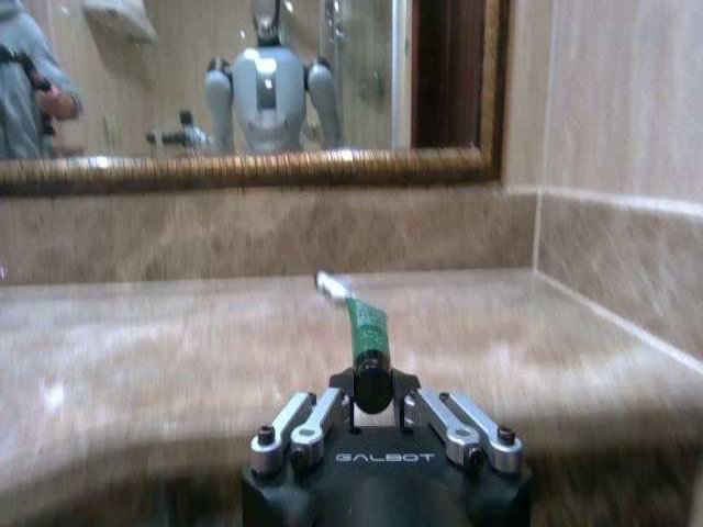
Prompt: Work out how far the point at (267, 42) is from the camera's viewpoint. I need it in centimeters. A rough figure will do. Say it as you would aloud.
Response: ninety-nine centimetres

